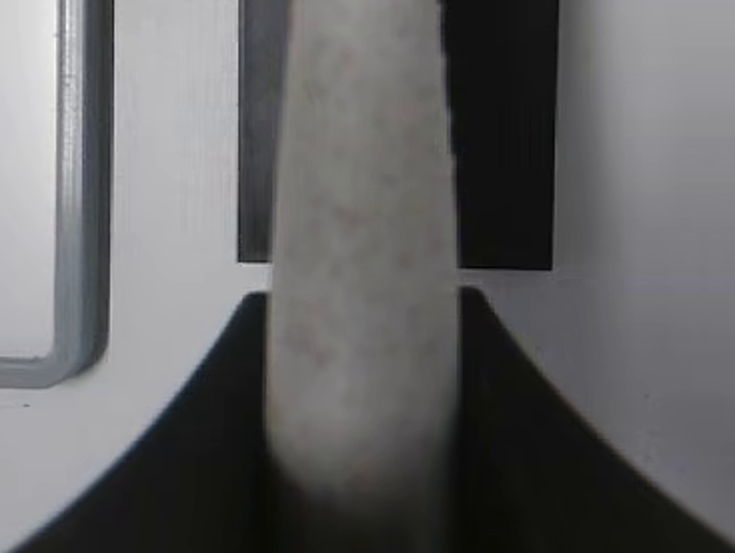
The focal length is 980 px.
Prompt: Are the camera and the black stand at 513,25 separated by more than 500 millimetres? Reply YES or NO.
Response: NO

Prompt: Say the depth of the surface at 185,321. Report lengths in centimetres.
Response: roughly 25.3 centimetres

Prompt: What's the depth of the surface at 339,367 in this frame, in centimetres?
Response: roughly 8.1 centimetres

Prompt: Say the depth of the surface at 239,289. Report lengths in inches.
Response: roughly 9.9 inches

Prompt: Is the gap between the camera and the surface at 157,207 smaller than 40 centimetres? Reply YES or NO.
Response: YES

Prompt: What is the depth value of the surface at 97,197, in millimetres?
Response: roughly 245 millimetres

